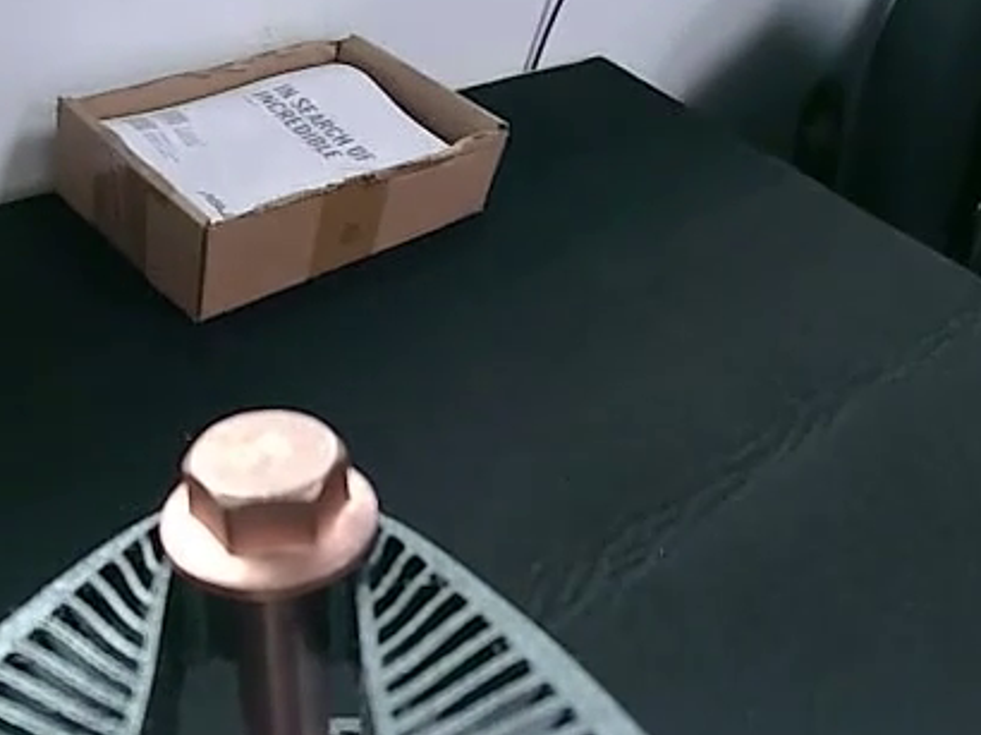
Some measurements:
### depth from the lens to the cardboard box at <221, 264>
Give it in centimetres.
Depth: 42.9 cm.

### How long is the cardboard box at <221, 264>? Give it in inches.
That's around 7.9 in.

